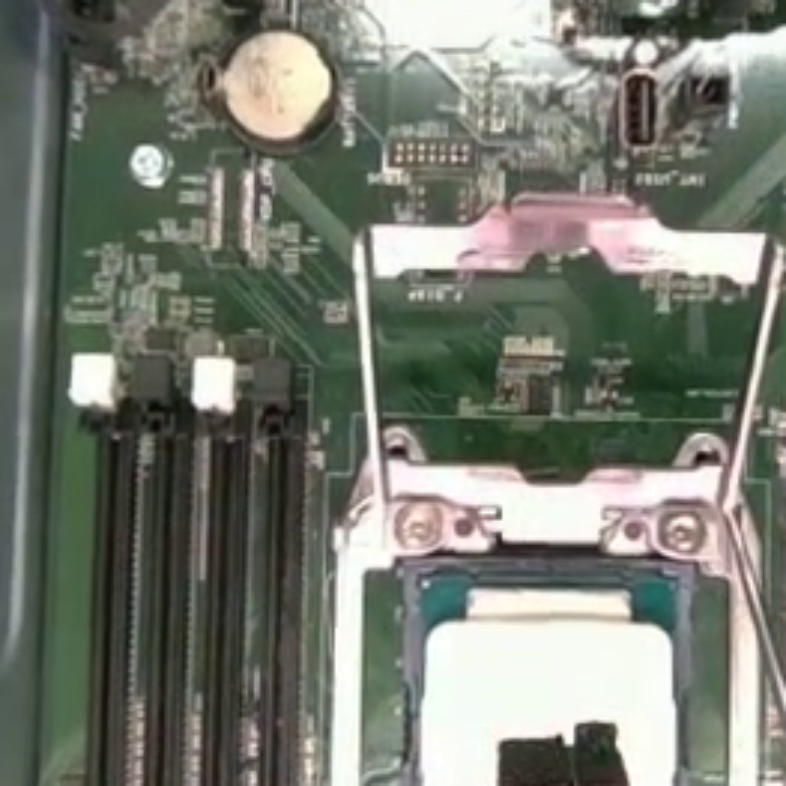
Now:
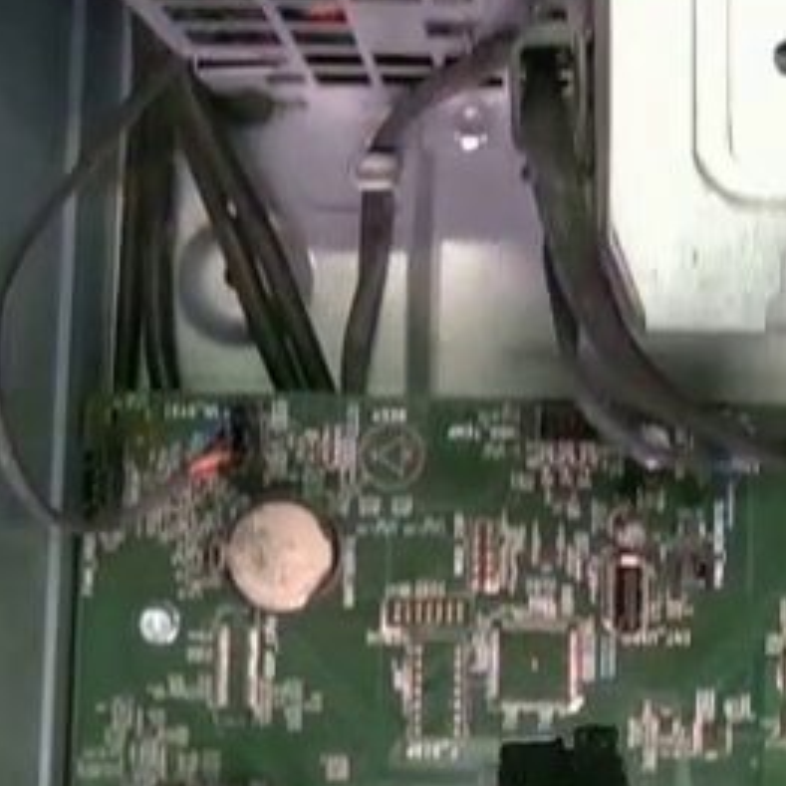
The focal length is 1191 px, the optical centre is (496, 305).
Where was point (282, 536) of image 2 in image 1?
[280, 65]
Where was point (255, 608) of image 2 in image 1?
[251, 144]
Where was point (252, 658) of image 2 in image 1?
[247, 201]
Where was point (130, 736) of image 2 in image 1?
[119, 282]
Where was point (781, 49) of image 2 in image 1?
out of view
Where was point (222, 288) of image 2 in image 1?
out of view
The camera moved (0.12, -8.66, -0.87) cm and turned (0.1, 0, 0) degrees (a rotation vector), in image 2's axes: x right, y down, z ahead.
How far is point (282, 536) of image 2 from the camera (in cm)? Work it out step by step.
Same point in image 1: (280, 65)
Lens distortion: small
Without the rotation = (280, 65) rotated by (-0.1, 0, 0) degrees = (280, 67)
Parallax in y = 67 - 536 = -469 px
Pixels from centre = 67 - 305 = -238 px
Depth = (focal length * move down - pixels from centre * move ahead) / parallax = (1191 * (-8.66) - (-238) * (-0.87)) / (-469) = (-10314.06 - 207.06) / (-469) = -10521.12 / (-469) = 22.4 cm
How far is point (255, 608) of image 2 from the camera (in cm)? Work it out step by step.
Same point in image 1: (251, 144)
Lens distortion: small
Without the rotation = (251, 144) rotated by (-0.1, 0, 0) degrees = (251, 146)
Parallax in y = 146 - 608 = -462 px
Pixels from centre = 146 - 305 = -159 px
Depth = (focal length * move down - pixels from centre * move ahead) / parallax = (1191 * (-8.66) - (-159) * (-0.87)) / (-462) = (-10314.06 - 138.33) / (-462) = -10452.39 / (-462) = 22.6 cm
